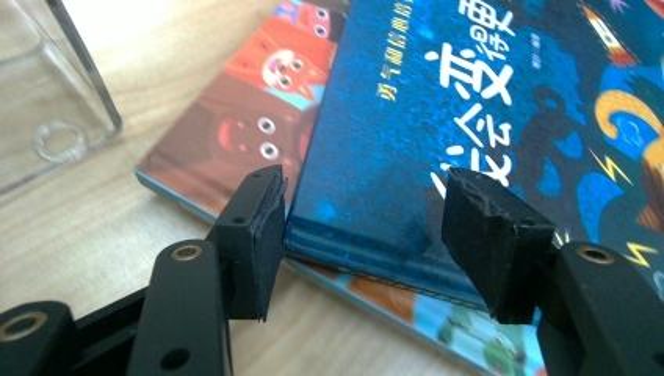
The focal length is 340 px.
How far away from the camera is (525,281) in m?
0.069

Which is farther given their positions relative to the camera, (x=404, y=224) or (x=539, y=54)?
(x=539, y=54)

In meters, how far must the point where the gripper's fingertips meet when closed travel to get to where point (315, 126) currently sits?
0.027

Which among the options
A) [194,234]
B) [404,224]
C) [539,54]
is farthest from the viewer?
[539,54]

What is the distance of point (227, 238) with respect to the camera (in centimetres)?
6.8

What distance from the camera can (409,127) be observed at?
0.114m

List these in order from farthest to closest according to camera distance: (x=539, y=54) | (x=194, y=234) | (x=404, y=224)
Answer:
(x=539, y=54)
(x=194, y=234)
(x=404, y=224)

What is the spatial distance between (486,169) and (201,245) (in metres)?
0.093

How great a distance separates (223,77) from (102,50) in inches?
2.23

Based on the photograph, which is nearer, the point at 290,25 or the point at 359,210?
the point at 359,210

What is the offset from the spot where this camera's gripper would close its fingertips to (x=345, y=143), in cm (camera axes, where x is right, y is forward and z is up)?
(-0.6, -0.6, 1.6)

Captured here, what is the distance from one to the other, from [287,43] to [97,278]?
106 millimetres

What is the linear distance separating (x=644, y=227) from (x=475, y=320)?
7.6 centimetres

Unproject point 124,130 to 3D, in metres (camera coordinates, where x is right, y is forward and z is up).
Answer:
(-0.077, 0.126, 0.021)

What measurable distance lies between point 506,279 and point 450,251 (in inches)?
0.93

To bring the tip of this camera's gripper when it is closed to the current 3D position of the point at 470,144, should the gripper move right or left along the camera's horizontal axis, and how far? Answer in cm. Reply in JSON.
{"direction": "right", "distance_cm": 3.8}

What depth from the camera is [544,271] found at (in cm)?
6.6

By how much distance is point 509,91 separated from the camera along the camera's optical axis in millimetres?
140

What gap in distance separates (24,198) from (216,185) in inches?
2.52

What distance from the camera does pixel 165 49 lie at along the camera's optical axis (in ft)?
0.467

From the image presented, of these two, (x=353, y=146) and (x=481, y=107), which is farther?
(x=481, y=107)

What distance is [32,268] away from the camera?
0.103m

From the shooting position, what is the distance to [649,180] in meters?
0.147

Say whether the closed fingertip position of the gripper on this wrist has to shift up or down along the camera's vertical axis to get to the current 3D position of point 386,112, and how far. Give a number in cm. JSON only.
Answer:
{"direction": "up", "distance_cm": 2.8}

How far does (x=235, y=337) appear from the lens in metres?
0.111

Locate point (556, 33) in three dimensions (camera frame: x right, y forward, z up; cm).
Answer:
(11.4, 17.1, 7.8)

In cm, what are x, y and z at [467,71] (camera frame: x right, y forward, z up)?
(5.5, 13.8, 4.7)
